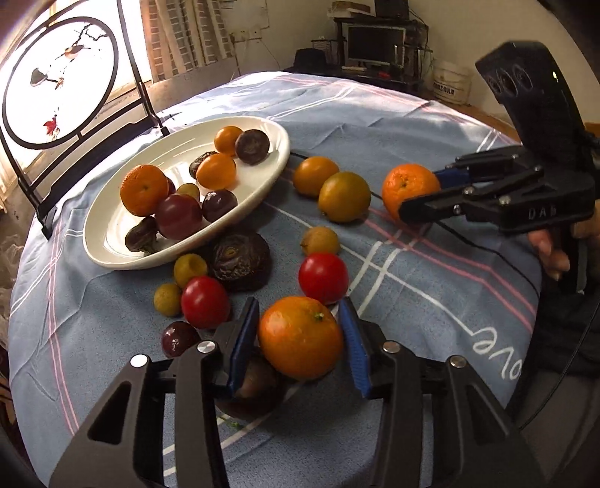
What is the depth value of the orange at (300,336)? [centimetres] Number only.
9.0
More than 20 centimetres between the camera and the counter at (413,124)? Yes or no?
Yes.
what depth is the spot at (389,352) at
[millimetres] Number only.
72
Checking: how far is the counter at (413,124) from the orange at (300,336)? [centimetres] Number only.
34.4
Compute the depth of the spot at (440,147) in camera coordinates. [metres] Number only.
0.239
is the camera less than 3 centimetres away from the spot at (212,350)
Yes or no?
No.
